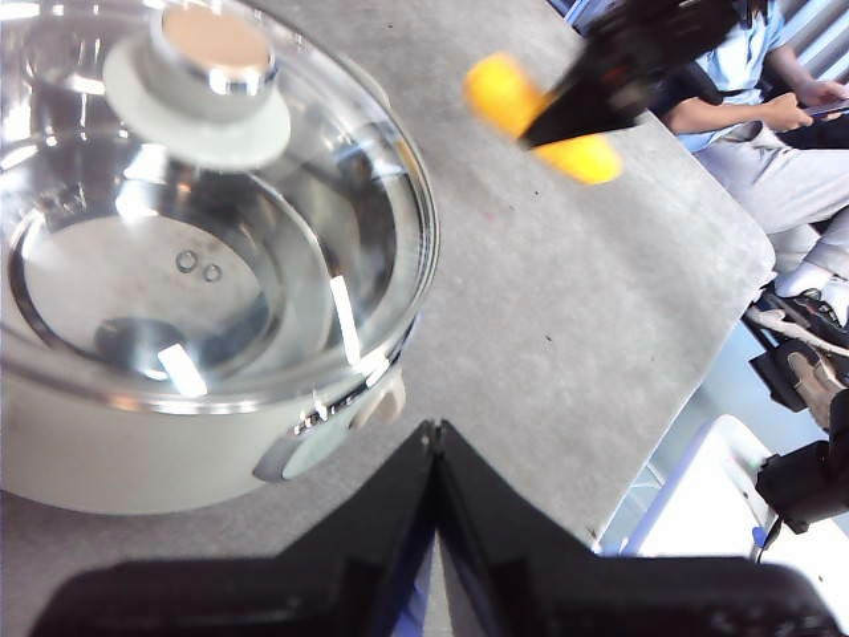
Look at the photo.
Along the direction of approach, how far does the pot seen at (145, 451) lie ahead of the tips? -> about 7.8 centimeters
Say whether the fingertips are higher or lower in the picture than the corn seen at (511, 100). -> lower
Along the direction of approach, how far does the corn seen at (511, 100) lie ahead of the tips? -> about 32.6 centimeters
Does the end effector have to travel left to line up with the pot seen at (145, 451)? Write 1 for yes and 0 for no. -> 1
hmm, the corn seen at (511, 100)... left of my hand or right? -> right
